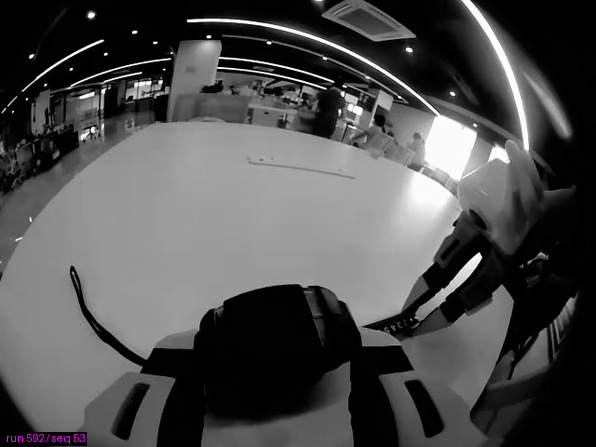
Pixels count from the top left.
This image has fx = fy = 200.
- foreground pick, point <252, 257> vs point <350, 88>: point <252, 257>
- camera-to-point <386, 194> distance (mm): 506
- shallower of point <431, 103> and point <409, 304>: point <409, 304>
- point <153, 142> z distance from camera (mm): 452
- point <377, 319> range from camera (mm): 178
